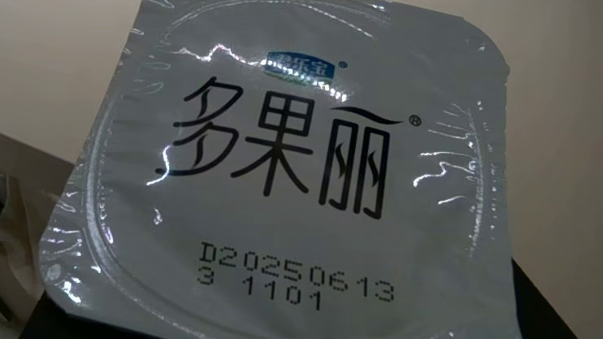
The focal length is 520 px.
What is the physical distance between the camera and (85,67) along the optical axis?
47.7 cm

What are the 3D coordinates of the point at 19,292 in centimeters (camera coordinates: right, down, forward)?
(-52.5, 23.1, 93.7)

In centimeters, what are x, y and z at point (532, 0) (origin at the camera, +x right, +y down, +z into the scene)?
(26.2, -19.5, 64.0)

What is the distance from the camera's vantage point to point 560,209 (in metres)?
0.474

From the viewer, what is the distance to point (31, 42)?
1.592 ft

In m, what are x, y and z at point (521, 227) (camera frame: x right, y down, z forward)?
(0.174, 0.045, 0.457)

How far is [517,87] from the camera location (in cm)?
55.0

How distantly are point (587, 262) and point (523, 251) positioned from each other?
4.9 centimetres

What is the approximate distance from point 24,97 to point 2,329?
3.089 ft

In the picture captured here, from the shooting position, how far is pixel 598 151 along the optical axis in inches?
20.44

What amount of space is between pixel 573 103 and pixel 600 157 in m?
0.063

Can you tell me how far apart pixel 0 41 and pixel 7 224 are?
464 mm

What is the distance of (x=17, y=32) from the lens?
489 mm

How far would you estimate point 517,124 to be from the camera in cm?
52.3

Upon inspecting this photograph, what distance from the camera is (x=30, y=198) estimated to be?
784 mm

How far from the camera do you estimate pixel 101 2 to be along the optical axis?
53.1 cm

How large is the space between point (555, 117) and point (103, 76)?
1.406 feet
